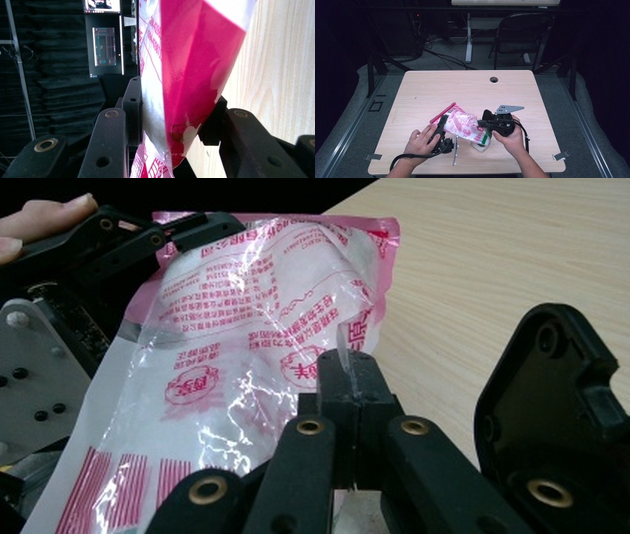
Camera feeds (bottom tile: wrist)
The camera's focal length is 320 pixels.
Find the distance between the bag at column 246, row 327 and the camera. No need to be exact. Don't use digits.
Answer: Six inches
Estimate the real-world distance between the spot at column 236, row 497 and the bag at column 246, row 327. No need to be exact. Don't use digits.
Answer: Four inches
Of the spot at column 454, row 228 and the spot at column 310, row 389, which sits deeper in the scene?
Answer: The spot at column 454, row 228
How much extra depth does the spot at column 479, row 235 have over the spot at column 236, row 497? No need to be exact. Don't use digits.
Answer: Thirteen inches
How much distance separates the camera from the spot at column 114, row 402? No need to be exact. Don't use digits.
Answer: Five inches
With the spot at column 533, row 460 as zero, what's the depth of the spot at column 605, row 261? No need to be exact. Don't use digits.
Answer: Nine inches
